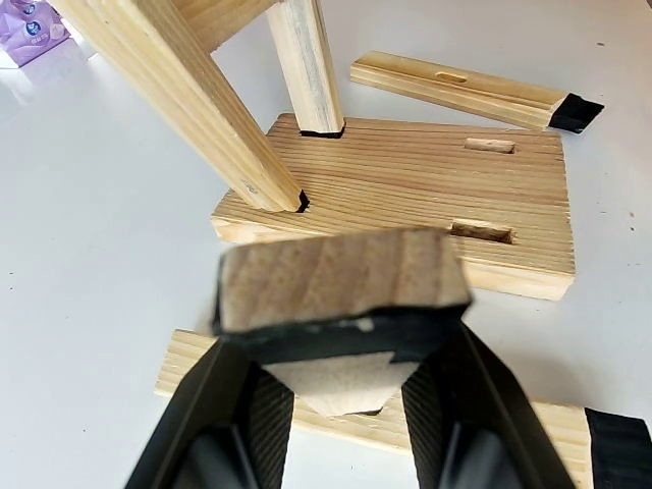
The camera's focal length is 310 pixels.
- If I'm looking through this camera, how far away is pixel (30, 310)?
- 8.7 inches
- I'd like the distance from the camera to pixel (129, 236).
- 9.8 inches
- Can you tell if pixel (617, 273) is closer to the camera than pixel (422, 155)?
- yes
- Which is the more faraway one, pixel (467, 207) or pixel (172, 197)?
- pixel (172, 197)
- What is the depth value of pixel (38, 277)?
- 9.3 inches
- Pixel (617, 273) is how far from pixel (467, 207)?
- 3.7 inches
- how far away is pixel (129, 236) from pixel (172, 197)
- 1.9 inches
- Any idea how far pixel (38, 277) is from pixel (30, 310)?
- 1.2 inches
